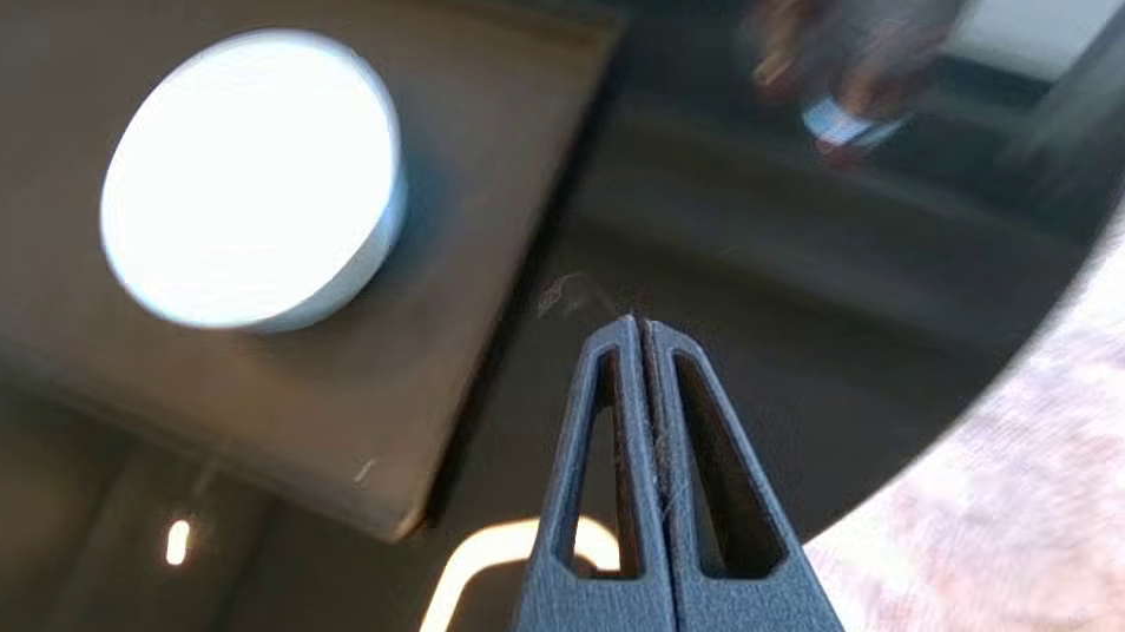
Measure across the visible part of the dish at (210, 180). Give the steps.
Physical size ~ 12.9 cm
Edges: (104, 180), (406, 180)
Apparent size = 406 - 104 = 302 px
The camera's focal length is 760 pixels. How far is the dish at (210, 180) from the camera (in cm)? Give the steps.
Depth = focal length * physical size / apparent size = 760 * 12.9 / 302 = 32.5 cm
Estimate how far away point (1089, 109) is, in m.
0.323
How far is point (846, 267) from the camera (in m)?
0.322
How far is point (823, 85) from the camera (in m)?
0.345
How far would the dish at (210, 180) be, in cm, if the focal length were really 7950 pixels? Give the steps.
Depth = focal length * physical size / apparent size = 7950 * 12.9 / 302 = 339.6 cm
